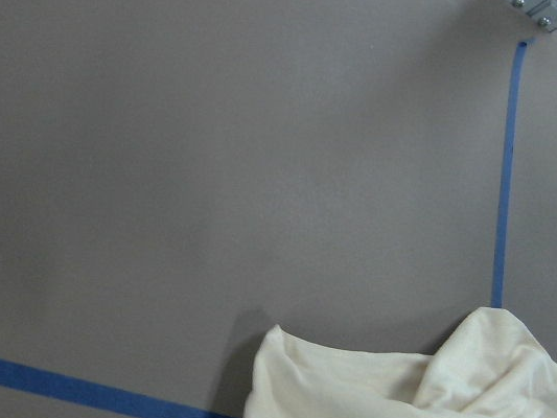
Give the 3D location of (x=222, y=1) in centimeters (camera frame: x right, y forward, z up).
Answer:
(-3.4, 29.5, 12.6)

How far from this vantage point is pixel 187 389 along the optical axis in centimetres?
23.7

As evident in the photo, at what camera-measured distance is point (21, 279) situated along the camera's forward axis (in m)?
0.217

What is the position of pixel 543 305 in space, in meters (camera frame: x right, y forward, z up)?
(0.196, 0.358, -0.072)

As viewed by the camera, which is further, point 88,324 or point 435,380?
point 435,380

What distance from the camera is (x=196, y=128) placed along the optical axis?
10.62 inches

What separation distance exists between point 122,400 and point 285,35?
0.230m

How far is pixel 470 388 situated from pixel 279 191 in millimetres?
170

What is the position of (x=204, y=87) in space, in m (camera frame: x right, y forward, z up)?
(-0.042, 0.277, 0.070)

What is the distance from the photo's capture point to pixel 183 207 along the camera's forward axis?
256mm

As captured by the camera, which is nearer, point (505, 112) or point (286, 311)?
point (286, 311)

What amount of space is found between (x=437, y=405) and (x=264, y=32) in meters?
0.249

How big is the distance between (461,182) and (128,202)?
23.2 centimetres

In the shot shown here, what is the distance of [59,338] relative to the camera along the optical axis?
0.218 metres

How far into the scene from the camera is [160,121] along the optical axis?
0.857 feet

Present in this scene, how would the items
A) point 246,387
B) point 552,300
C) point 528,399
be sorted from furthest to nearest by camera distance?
point 552,300, point 528,399, point 246,387

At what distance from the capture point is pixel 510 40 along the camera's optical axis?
410mm

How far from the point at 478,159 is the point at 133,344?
27.3 cm

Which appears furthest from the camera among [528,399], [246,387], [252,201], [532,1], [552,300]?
[532,1]

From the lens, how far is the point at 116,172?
24.5cm

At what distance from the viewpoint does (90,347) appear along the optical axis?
8.78 inches

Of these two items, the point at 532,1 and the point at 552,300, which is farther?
the point at 532,1

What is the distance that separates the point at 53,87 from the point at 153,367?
14.5 cm
